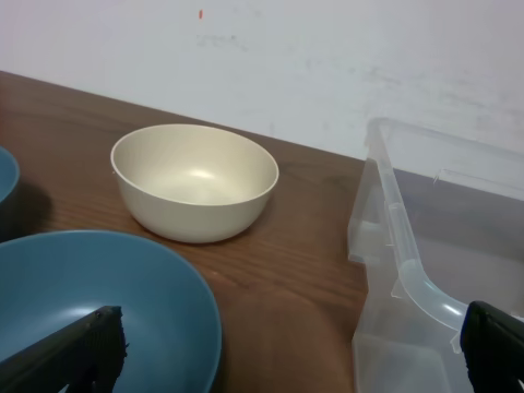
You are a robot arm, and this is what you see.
Which half of the frame is the better place to drop a tool that must not touch the part of the blue bowl seen at (20, 288), left or right?
a. left
b. right
b.
Starting at the middle of the photo, does the path to the blue bowl seen at (20, 288) head away from or towards the left border?
a. towards
b. away from
a.
